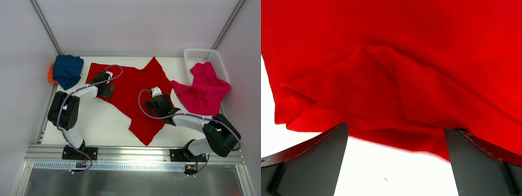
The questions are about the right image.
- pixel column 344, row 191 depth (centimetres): 22
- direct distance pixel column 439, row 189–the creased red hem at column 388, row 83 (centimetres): 12
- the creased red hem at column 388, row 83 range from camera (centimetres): 17
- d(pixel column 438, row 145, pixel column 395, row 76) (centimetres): 7
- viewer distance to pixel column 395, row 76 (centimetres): 16
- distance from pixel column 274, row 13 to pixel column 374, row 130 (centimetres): 15
